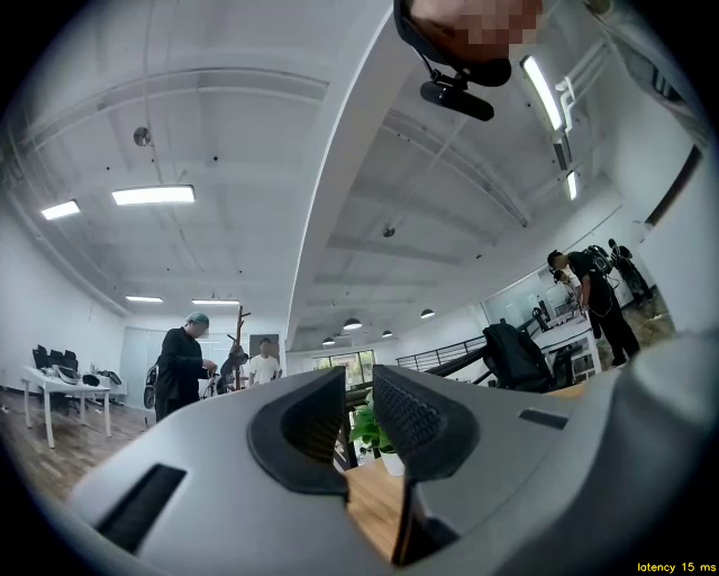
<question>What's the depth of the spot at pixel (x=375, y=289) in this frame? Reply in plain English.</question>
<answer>5.60 m, roughly.</answer>
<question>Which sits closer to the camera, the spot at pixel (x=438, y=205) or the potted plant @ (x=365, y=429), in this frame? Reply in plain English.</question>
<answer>It looks like the potted plant @ (x=365, y=429) is nearer.</answer>
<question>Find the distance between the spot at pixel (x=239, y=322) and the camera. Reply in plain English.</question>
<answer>The spot at pixel (x=239, y=322) sits about 1.18 m away.</answer>
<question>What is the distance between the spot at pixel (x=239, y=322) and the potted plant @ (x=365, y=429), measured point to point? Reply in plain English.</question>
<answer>Straight line: 1.25 m.</answer>
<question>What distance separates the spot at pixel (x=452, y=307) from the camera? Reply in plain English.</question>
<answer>Somewhere near 6.57 m.</answer>
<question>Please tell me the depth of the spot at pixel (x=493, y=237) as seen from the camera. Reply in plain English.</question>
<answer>Its depth is about 4.25 m.</answer>
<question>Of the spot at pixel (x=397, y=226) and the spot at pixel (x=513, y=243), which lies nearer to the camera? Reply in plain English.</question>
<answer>That's the spot at pixel (x=397, y=226).</answer>
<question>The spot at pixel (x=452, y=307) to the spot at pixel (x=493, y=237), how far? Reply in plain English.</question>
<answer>They're about 3.32 m apart.</answer>
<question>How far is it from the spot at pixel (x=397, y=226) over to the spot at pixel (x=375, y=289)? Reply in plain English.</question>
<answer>They're about 2.64 m apart.</answer>
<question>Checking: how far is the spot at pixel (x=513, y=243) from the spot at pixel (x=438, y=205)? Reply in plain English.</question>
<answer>Looks like 3.97 m.</answer>
